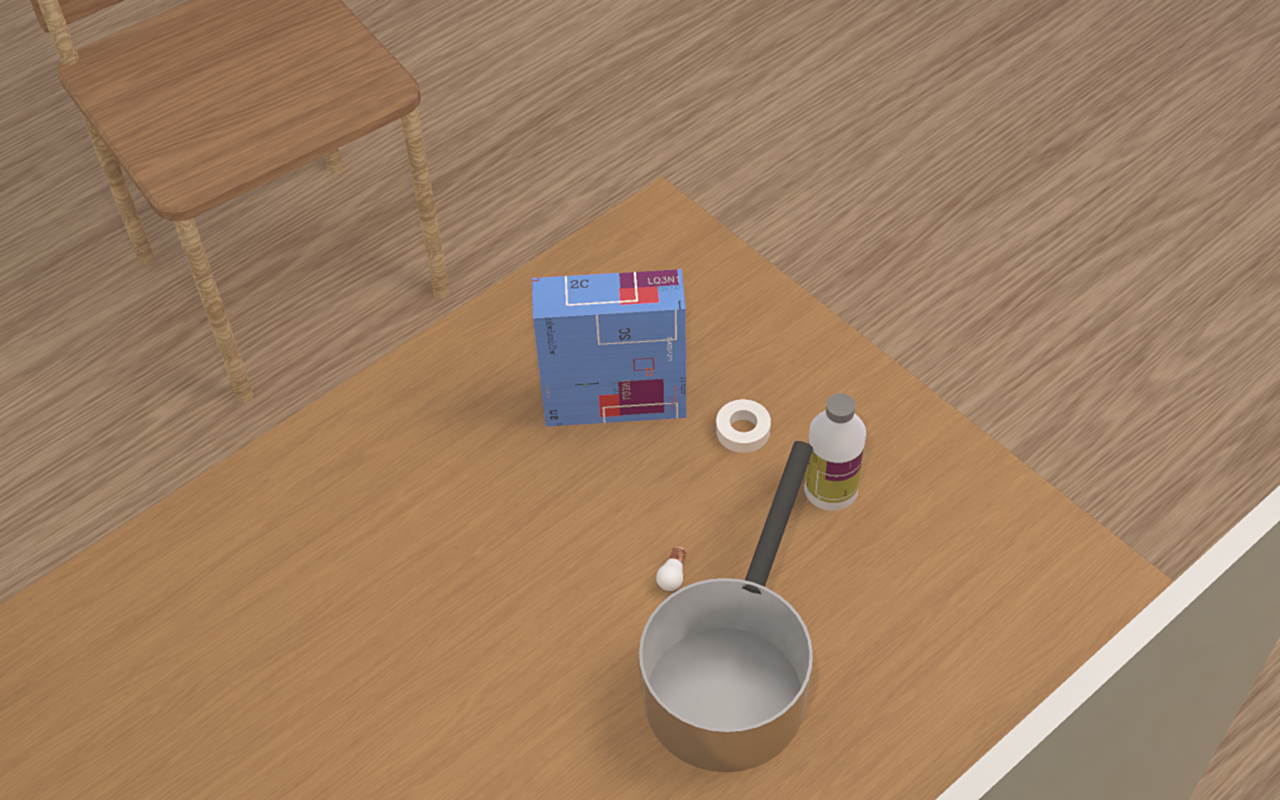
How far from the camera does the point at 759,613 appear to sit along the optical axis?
1.73 m

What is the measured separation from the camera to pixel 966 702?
1.72 m

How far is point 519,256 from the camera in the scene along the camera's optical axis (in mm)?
2956

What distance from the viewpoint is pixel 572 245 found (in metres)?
2.12

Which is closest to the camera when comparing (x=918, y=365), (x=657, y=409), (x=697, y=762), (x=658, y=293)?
(x=697, y=762)

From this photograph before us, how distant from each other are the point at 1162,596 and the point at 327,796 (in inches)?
33.18

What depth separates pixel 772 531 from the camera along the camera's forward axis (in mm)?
1724

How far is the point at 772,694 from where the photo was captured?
172.4 centimetres

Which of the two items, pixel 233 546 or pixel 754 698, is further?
pixel 233 546

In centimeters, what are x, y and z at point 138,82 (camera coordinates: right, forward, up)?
(-76.6, 257.3, 48.5)

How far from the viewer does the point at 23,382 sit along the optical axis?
281.3cm

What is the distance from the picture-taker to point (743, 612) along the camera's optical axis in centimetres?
174.3

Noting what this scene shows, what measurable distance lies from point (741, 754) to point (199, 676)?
573mm

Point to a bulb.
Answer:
(672, 570)

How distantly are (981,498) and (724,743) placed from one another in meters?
0.45

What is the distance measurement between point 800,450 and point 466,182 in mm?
1465

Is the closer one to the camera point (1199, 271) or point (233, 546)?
point (233, 546)

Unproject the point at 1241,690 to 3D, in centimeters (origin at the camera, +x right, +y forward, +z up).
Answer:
(63.4, 177.5, -30.6)
